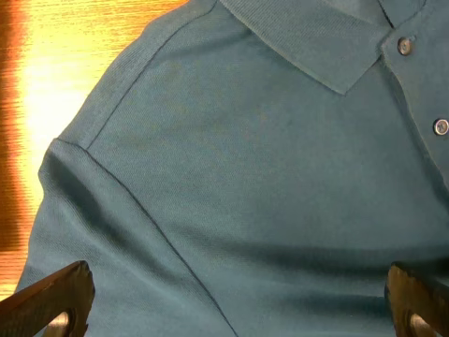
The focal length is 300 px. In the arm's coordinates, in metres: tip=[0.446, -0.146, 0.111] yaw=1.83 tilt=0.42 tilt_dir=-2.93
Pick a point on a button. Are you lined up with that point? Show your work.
Button: at (441, 124)
Spot straight below the gripper: (236, 210)
Gap right in the image ≈ 0.128 m
Gap up in the image ≈ 0.059 m
Image right, in the arm's axes = (cos(yaw), sin(yaw)) = (cos(1.83), sin(1.83)) = (-0.256, 0.967)
Image up, in the arm's axes = (-sin(yaw), cos(yaw)) = (-0.967, -0.256)
Move = gap right × image right + gap up × image up = 0.128 × (-0.256, 0.967) + 0.059 × (-0.967, -0.256) = (-0.090, 0.109) m
Goal = tip + move = (0.446, -0.146) + (-0.090, 0.109) = (0.356, -0.037) m
Length of the move = √((-0.090)² + 0.109²) = 0.141 m
Lined up (within 0.02 m)? 0.141 ≥ 0.02, so no
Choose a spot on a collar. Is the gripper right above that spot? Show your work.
Collar: at (325, 33)
Spot straight below the gripper: (236, 210)
Gap right in the image ≈ 0.056 m
Gap up in the image ≈ 0.118 m
Image right, in the arm's axes = (cos(yaw), sin(yaw)) = (cos(1.83), sin(1.83)) = (-0.256, 0.967)
Image up, in the arm's axes = (-sin(yaw), cos(yaw)) = (-0.967, -0.256)
Move = gap right × image right + gap up × image up = 0.056 × (-0.256, 0.967) + 0.118 × (-0.967, -0.256) = (-0.128, 0.024) m
Goal = tip + move = (0.446, -0.146) + (-0.128, 0.024) = (0.318, -0.122) m
Length of the move = √((-0.128)² + 0.024²) = 0.130 m
Lined up (within 0.02 m)? 0.130 ≥ 0.02, so no
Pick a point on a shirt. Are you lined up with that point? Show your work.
Shirt: at (296, 148)
Spot straight below the gripper: (236, 210)
Gap right in the image ≈ 0.039 m
Gap up in the image ≈ 0.043 m
Image right, in the arm's axes = (cos(yaw), sin(yaw)) = (cos(1.83), sin(1.83)) = (-0.256, 0.967)
Image up, in the arm's axes = (-sin(yaw), cos(yaw)) = (-0.967, -0.256)
Move = gap right × image right + gap up × image up = 0.039 × (-0.256, 0.967) + 0.043 × (-0.967, -0.256) = (-0.052, 0.027) m
Goal = tip + move = (0.446, -0.146) + (-0.052, 0.027) = (0.394, -0.119) m
Length of the move = √((-0.052)² + 0.027²) = 0.059 m
Lined up (within 0.02 m)? 0.059 ≥ 0.02, so no
